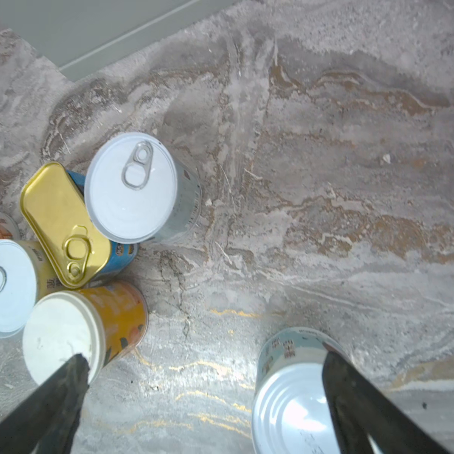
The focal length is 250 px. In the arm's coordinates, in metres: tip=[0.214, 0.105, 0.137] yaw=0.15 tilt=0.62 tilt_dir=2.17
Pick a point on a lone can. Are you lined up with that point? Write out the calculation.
Lone can: at (285, 409)
Spot straight below the gripper: (245, 298)
Error right in the picture ≈ 0.030 m
Error up in the picture ≈ -0.046 m
Picture right, in the arm's axes = (cos(yaw), sin(yaw)) = (cos(0.15), sin(0.15)) = (0.989, 0.149)
Picture up, in the arm's axes = (-sin(yaw), cos(yaw)) = (-0.149, 0.989)
Move = error right · picture right + error up · picture up = 0.030 · (0.989, 0.149) + (-0.046) · (-0.149, 0.989) = (0.037, -0.041) m
Target = tip + move = (0.214, 0.105) + (0.037, -0.041) = (0.251, 0.064) m
Distance to move = √(0.037² + (-0.041)²) = 0.055 m
Lined up (within 0.02 m)? 0.055 ≥ 0.02, so no
